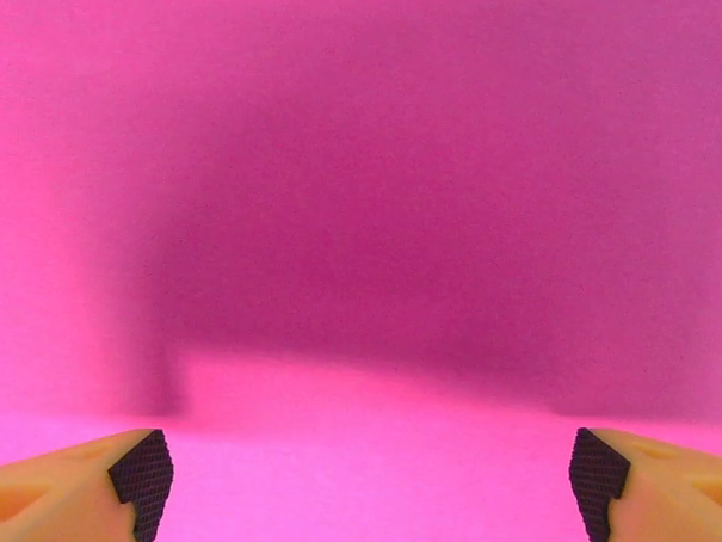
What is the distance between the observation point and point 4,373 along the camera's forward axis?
0.103 m

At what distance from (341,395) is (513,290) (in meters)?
0.043

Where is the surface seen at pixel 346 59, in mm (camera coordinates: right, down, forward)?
(-3, -39, 86)

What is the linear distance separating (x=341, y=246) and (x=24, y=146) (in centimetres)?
6.4

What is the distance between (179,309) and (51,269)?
0.027m

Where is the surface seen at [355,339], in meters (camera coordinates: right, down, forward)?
(-0.001, 0.015, 0.100)

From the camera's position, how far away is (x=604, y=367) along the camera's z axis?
0.100m

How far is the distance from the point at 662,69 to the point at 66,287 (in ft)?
0.410

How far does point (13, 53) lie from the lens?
0.285 feet

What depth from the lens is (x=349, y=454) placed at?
107 mm

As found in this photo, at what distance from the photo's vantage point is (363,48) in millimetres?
85

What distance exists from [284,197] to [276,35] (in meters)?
0.029

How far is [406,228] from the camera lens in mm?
94

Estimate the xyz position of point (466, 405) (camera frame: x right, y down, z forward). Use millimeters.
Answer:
(23, 30, 103)

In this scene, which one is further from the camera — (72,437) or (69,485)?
(72,437)

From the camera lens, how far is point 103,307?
99 mm

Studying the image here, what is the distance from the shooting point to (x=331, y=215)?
0.306 feet

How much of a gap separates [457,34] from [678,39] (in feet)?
0.133

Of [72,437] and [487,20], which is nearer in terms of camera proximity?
[487,20]

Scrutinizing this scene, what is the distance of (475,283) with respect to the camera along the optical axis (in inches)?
3.79

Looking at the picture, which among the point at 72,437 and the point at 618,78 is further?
the point at 72,437
